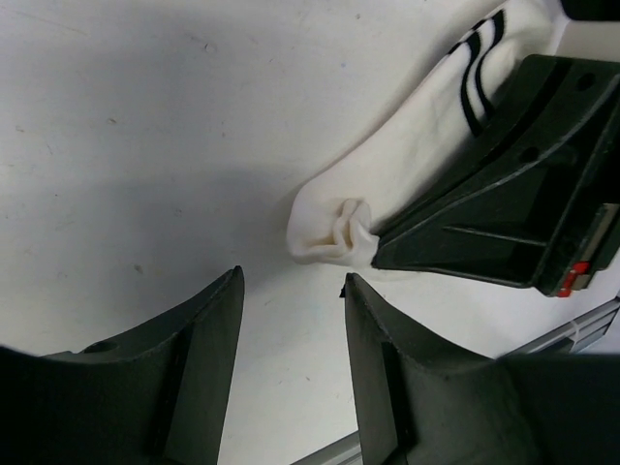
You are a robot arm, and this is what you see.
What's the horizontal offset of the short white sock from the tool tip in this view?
19 mm right

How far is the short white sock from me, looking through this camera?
Around 171 mm

